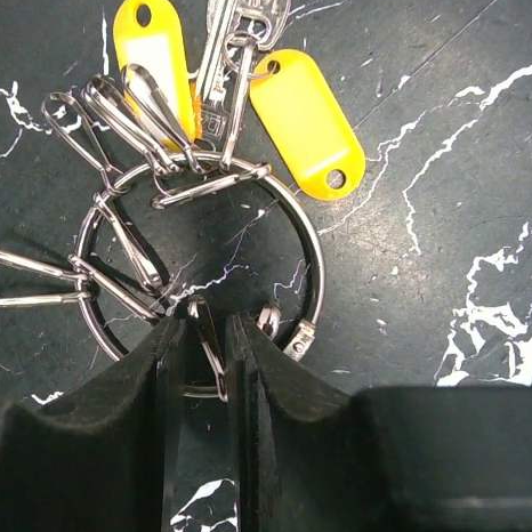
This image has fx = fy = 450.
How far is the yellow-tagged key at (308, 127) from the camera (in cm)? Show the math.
Real size ≈ 4.9 cm
Edge pixels: (268, 56), (346, 194)
Size in pixels = √((346 - 268)² + (194 - 56)²) = 159 px
Distance from the camera = focal length × real size / size in pixels = 450 × 4.9 / 159 = 13.9 cm
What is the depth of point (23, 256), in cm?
15.9
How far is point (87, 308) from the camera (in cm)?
15.8
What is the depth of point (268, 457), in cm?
7.7
